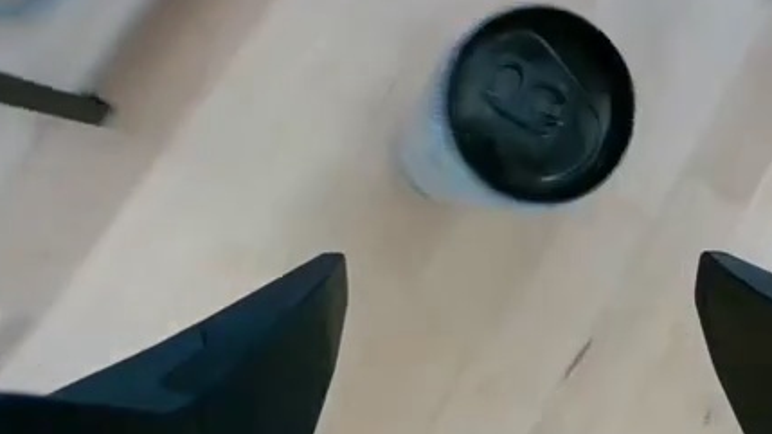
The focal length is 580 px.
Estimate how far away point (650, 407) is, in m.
0.33
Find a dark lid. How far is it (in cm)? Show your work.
Pixel: (540, 99)
Endpoints: (540, 8), (540, 200)
Size in pixels = 200 − 8 = 192 px
Real size ≈ 5.2 cm
Depth = focal length × real size ÷ size in pixels = 580 × 5.2 ÷ 192 = 15.7 cm
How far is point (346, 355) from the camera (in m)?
0.29
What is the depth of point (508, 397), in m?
0.31
